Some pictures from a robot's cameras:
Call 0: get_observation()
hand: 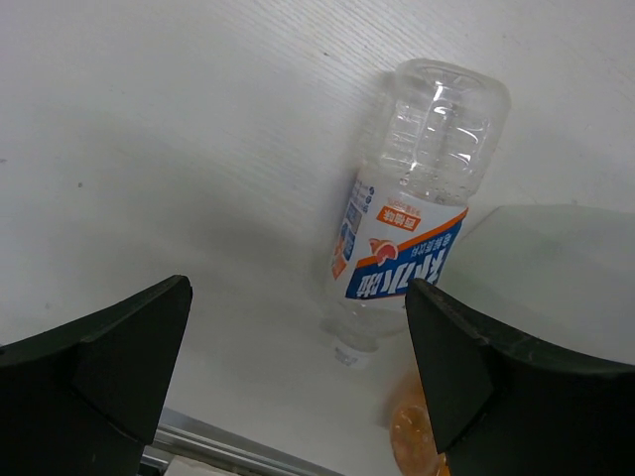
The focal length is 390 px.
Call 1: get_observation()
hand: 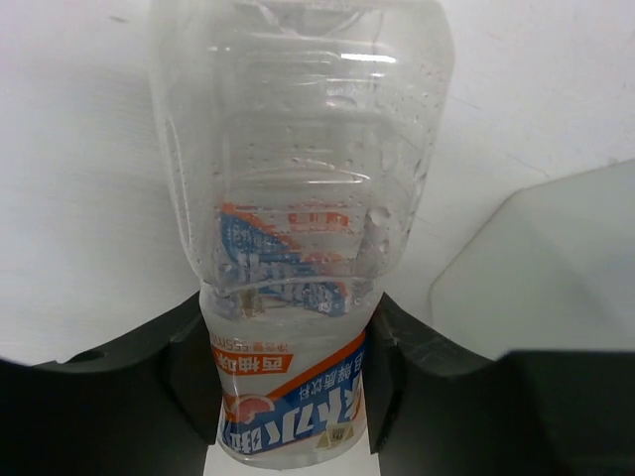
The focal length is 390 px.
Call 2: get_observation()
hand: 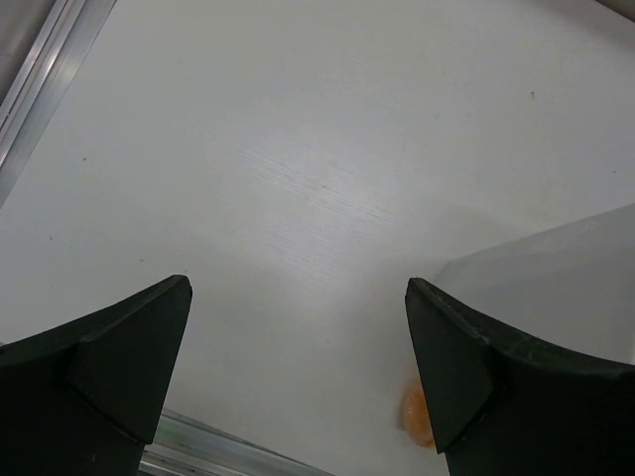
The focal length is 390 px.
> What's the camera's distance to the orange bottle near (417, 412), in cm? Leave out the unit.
41.9
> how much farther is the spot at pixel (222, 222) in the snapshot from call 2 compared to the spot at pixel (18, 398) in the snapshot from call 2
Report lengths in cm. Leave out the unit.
36.8
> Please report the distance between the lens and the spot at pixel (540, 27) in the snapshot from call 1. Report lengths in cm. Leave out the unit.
14.3
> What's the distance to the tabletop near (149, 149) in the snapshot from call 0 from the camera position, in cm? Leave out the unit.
25.1
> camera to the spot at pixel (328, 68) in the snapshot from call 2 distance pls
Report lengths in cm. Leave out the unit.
46.1
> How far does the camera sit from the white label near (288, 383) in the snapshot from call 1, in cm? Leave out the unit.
11.6
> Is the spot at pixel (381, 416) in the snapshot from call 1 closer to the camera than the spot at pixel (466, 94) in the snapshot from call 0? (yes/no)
Yes.
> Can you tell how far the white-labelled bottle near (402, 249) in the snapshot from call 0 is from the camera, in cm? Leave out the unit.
22.1
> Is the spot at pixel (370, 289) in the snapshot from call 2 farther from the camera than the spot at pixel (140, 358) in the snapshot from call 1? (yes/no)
Yes.
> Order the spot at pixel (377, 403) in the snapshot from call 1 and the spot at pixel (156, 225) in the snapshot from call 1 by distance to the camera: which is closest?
spot at pixel (377, 403) in the snapshot from call 1
